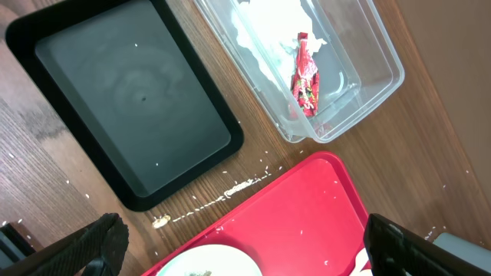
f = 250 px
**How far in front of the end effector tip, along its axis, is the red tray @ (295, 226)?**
around 249 millimetres

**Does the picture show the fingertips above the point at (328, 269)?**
yes

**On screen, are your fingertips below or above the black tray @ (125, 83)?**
below

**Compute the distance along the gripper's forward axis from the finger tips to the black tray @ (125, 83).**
around 278 millimetres

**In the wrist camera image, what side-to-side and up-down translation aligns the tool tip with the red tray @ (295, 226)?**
right: 87 millimetres, down: 255 millimetres

